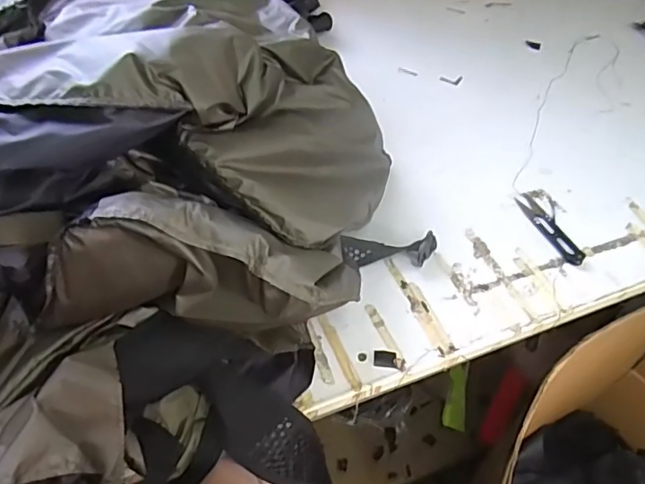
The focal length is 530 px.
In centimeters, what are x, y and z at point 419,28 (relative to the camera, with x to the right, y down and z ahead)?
(15.1, -33.2, 82.1)

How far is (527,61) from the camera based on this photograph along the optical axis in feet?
2.560

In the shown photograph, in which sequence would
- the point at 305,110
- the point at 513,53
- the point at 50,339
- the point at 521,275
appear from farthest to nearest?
the point at 513,53 > the point at 521,275 > the point at 305,110 > the point at 50,339

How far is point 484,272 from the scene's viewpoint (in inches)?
21.19

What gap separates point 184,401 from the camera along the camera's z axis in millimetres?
430

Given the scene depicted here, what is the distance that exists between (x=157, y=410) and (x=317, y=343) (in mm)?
146

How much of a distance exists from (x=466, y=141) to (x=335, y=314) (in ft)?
1.001

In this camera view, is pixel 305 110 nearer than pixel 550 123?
Yes

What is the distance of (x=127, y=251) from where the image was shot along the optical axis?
0.373 m

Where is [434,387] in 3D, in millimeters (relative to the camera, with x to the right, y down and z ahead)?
(216, 281, 1023)

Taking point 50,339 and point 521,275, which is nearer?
point 50,339

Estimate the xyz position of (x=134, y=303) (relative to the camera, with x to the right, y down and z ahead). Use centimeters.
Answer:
(-14.7, 4.8, 41.3)

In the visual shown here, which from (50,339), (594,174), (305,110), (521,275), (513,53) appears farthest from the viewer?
(513,53)

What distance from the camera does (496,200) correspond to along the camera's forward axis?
600mm

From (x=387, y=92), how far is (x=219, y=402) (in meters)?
0.466

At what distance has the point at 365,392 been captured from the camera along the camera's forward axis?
0.455m

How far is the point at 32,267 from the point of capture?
15.03 inches

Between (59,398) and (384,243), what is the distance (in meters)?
0.326

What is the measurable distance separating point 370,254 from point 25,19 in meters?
0.361

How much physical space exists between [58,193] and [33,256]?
4.9cm

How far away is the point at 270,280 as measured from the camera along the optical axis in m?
0.368

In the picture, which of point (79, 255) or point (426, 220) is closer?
point (79, 255)

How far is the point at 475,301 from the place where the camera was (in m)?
0.516
